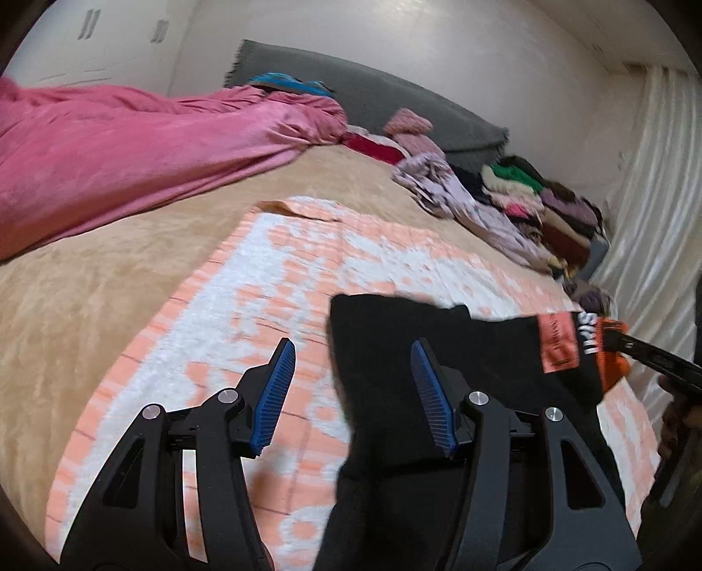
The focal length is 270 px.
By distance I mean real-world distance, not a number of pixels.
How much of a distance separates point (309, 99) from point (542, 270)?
131.0 centimetres

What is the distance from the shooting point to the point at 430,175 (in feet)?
3.32

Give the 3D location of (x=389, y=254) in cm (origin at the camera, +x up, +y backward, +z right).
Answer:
(4.1, -44.2, 6.4)

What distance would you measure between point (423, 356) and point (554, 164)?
2.69m

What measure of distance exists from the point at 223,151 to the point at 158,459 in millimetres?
549

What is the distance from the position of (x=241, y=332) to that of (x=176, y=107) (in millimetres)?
861

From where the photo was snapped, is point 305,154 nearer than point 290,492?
No

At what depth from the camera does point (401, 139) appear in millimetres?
1507

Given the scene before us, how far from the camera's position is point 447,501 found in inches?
5.41

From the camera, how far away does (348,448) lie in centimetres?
16.7

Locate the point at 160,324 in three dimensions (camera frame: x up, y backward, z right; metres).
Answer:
(-0.038, -0.186, -0.162)

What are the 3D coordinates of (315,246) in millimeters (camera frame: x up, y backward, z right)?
(47, -382, -50)

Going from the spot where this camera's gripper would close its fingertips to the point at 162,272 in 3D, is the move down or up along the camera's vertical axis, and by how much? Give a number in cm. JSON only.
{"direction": "up", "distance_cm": 4.2}

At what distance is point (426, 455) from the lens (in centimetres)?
15.2

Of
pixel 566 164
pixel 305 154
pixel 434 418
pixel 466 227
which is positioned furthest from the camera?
pixel 566 164

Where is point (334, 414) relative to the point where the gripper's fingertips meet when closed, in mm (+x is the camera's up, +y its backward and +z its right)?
(-67, -56, -12)

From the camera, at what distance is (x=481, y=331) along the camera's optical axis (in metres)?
0.30

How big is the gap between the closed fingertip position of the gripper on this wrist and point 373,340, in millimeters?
116

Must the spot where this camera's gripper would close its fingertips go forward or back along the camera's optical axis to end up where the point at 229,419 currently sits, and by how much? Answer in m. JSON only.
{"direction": "back", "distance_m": 0.066}

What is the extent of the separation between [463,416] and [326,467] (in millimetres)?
130

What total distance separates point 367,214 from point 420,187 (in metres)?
0.37

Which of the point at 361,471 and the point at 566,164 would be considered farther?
the point at 566,164

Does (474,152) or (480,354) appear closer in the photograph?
(480,354)

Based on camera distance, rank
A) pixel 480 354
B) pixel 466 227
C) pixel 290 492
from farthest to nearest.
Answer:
pixel 466 227 → pixel 480 354 → pixel 290 492

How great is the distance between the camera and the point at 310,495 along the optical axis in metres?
0.13

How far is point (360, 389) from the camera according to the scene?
197mm

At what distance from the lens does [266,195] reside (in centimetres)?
50.1
